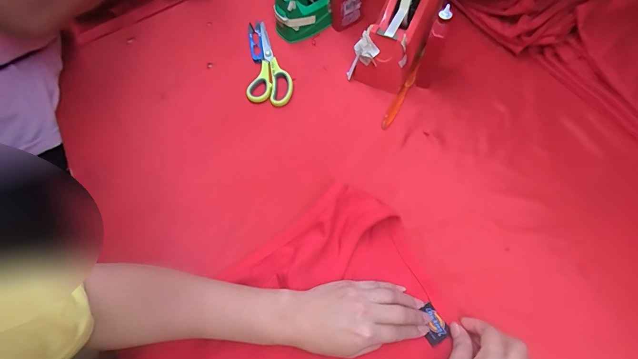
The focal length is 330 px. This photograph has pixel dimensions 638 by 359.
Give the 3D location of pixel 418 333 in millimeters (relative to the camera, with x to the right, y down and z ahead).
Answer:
(107, 166, 361)

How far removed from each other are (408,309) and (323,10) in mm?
482

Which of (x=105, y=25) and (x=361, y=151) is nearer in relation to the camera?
(x=361, y=151)

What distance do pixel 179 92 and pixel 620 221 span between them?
2.118 ft

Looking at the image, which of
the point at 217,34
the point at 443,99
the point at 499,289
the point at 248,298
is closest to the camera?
the point at 248,298

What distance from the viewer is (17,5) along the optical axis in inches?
14.62

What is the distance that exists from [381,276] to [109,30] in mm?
652

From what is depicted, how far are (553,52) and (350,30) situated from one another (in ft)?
1.050

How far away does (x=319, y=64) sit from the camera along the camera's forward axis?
55.8 cm

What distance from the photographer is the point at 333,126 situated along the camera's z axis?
49.5cm

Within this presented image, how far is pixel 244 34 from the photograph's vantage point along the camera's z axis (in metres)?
0.584

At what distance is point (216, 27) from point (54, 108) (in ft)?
0.968

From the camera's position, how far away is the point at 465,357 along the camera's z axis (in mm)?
331

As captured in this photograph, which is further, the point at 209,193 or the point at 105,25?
the point at 105,25

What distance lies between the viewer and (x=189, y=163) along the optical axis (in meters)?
0.492

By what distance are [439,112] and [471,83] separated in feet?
0.255

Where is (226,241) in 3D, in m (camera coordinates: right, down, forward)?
(-0.120, 0.081, 0.436)

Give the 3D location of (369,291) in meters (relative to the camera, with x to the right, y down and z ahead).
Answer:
(0.054, 0.120, 0.360)

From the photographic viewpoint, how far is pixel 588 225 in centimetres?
41.6

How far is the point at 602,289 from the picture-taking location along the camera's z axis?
0.385 metres

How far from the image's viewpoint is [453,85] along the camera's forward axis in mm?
523

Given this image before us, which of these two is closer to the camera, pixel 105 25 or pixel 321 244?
pixel 321 244

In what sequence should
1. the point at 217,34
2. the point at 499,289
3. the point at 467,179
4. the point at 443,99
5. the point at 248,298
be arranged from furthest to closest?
the point at 217,34 → the point at 443,99 → the point at 467,179 → the point at 499,289 → the point at 248,298
